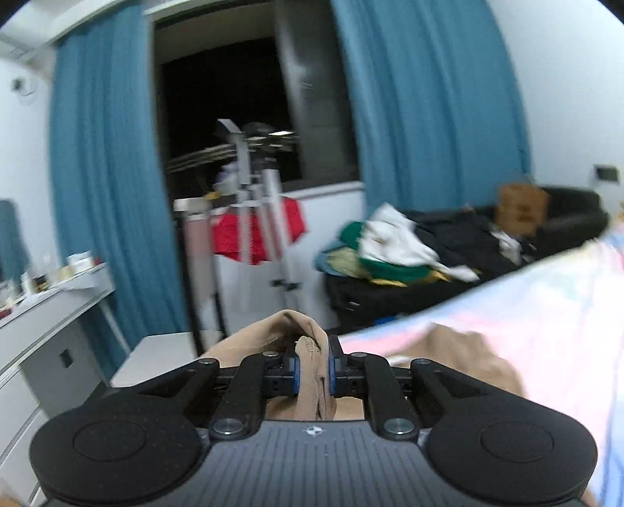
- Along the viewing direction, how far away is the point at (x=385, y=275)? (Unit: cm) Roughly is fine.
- 106 cm
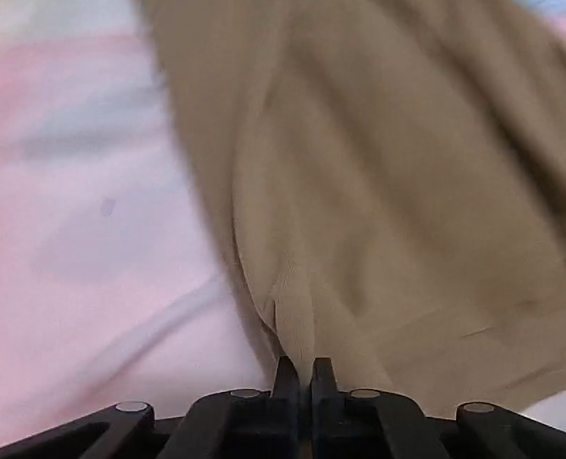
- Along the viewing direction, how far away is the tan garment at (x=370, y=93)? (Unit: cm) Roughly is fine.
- 27 cm
